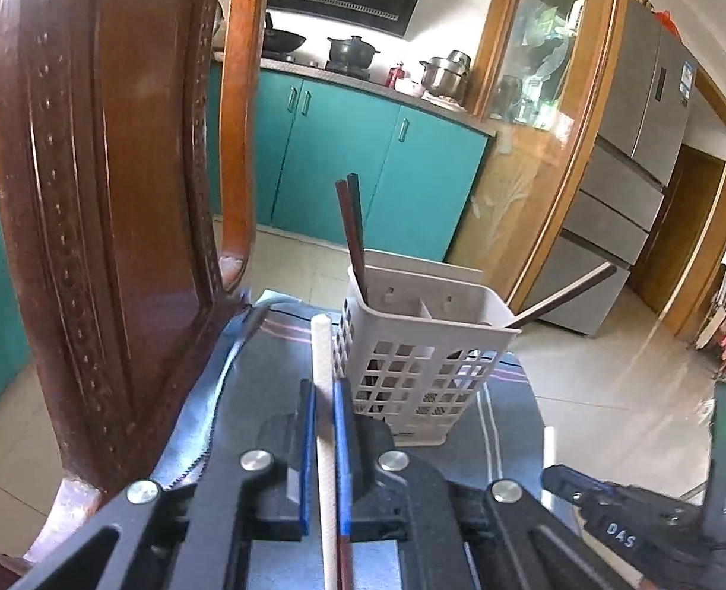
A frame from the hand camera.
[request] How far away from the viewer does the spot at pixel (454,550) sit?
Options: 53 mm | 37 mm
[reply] 53 mm
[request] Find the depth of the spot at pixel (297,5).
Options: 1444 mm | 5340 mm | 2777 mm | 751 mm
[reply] 1444 mm
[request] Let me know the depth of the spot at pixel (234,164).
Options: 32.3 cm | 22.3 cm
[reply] 32.3 cm
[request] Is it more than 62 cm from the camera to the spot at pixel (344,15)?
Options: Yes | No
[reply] Yes
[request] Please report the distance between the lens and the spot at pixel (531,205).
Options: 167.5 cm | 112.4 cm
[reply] 112.4 cm
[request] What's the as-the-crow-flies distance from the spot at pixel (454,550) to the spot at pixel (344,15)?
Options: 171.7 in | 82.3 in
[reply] 82.3 in
